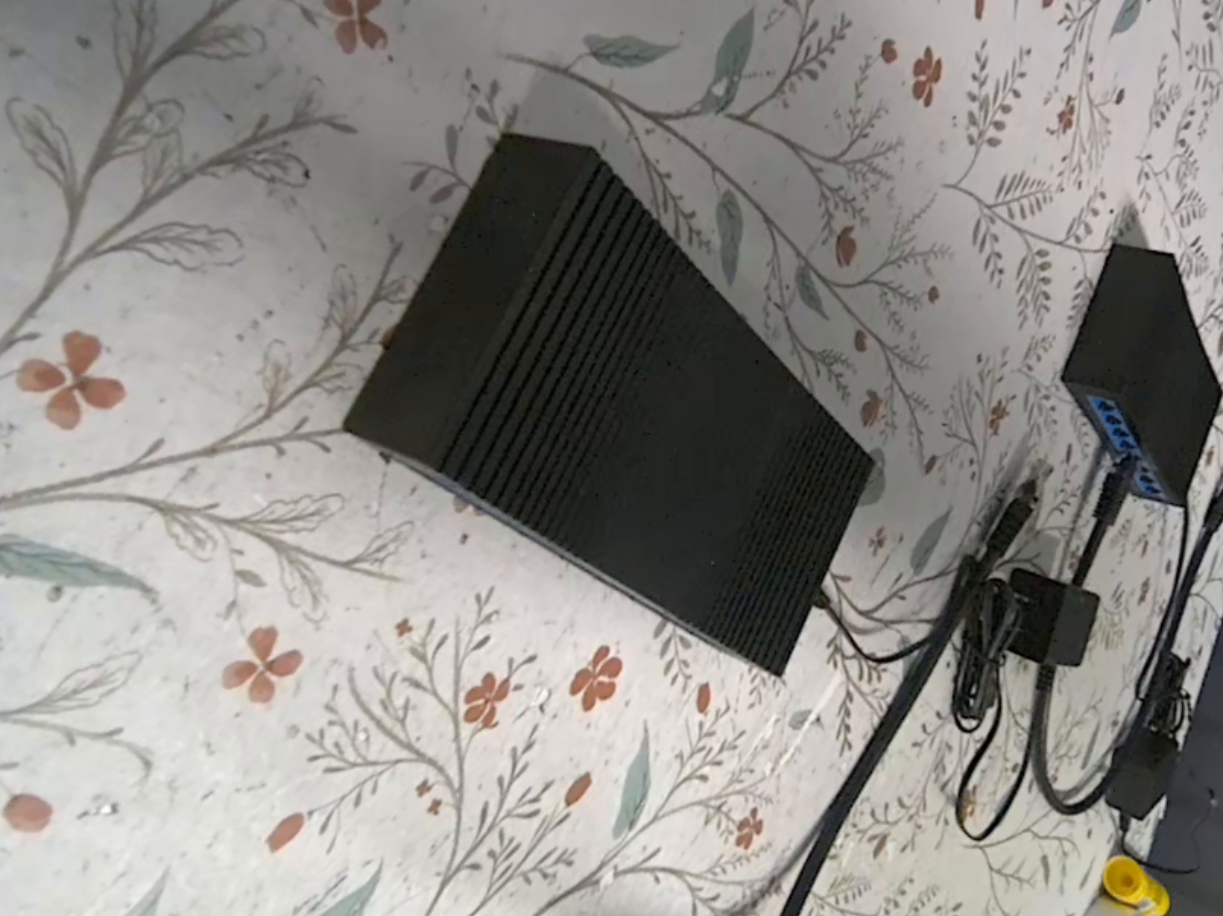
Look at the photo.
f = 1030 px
Q1. The switch less wide than 160 mm?
A1. Yes

Q2. please estimate depth for the switch
Answer in a sentence.
A2. The depth of the switch is 219 mm.

